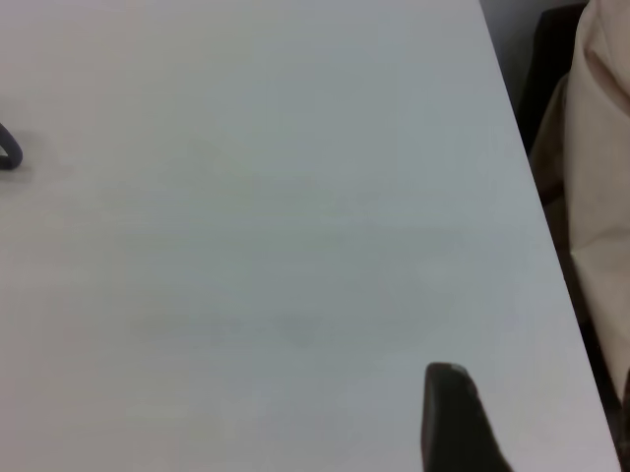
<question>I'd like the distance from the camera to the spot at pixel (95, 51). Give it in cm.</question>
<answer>65.7</answer>
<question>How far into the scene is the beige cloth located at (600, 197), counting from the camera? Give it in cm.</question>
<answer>62.9</answer>
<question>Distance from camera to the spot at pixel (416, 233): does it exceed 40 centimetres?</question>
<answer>Yes.</answer>
